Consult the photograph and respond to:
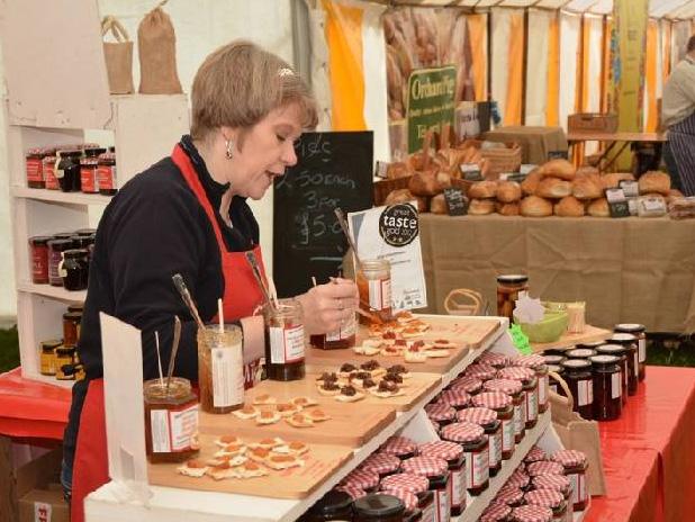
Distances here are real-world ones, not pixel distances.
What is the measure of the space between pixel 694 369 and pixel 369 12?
5.00m

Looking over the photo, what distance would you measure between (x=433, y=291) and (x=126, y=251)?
196 inches

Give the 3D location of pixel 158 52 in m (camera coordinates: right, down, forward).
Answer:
(-0.62, -0.69, 3.73)

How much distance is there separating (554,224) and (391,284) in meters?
3.89

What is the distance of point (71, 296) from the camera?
372 centimetres

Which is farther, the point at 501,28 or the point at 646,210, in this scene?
the point at 501,28

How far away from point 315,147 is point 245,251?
3891 millimetres

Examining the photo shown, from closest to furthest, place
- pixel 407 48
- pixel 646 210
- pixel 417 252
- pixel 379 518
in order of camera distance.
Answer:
1. pixel 379 518
2. pixel 417 252
3. pixel 646 210
4. pixel 407 48

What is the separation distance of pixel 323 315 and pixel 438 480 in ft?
1.43

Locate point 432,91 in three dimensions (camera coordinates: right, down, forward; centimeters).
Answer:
(78, -156, 1043)

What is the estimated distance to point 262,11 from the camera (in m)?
6.70

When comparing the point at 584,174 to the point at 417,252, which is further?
the point at 584,174

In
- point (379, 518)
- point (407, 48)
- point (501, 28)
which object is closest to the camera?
point (379, 518)

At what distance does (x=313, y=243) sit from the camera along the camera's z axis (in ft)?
20.9

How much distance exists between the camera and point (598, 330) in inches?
170

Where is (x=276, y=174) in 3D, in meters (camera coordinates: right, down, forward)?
(-0.16, -0.19, 2.47)

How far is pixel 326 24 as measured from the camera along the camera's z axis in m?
7.58

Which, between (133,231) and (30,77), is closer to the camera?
(133,231)

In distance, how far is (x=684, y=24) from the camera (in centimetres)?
2212

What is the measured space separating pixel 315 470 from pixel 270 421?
0.26 meters

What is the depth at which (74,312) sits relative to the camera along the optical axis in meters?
3.95

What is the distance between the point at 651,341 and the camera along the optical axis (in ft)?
23.4

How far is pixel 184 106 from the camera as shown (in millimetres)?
3709
